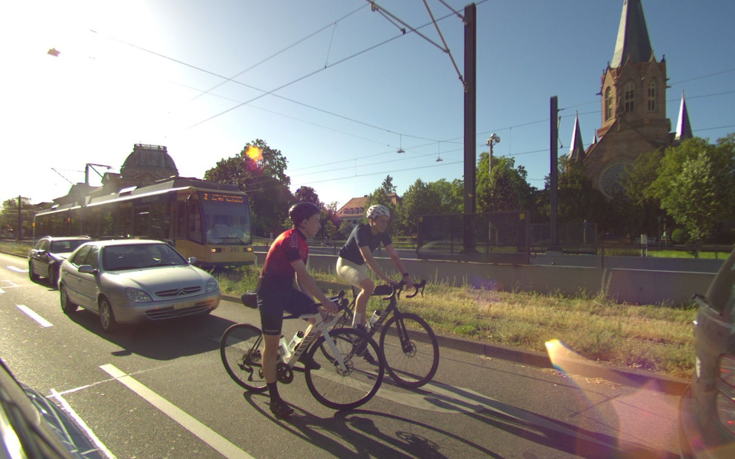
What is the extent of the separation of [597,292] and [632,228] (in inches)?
2527

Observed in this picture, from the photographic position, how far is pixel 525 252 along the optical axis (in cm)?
883

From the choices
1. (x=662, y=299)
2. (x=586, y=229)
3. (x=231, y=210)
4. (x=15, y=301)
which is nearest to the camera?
(x=662, y=299)

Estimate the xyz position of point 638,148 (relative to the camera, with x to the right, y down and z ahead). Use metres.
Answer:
(52.58, -15.25, 75.26)

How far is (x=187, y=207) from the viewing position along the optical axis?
13033 millimetres

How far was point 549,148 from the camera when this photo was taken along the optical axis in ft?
52.9

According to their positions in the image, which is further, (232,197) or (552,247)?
(232,197)

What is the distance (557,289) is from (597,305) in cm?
128

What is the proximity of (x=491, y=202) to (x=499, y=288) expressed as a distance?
26981 millimetres

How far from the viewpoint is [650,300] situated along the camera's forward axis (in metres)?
7.44

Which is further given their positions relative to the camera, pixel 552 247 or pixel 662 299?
pixel 552 247

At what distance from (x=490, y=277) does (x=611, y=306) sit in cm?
278

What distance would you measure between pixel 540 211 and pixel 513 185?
33.3 meters

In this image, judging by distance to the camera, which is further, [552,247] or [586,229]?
[586,229]

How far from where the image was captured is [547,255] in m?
16.2

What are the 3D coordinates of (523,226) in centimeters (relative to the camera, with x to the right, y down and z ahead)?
(361, -7, 899)

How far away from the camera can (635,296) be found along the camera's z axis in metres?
7.62

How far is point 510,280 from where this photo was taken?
9.20m

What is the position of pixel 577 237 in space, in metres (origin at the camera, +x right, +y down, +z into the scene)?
(8.48, 0.31, 15.68)

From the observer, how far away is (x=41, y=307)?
8.13m

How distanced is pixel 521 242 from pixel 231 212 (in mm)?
10221

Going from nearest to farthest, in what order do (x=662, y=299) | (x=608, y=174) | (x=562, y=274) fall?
(x=662, y=299) < (x=562, y=274) < (x=608, y=174)

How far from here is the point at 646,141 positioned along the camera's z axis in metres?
74.6
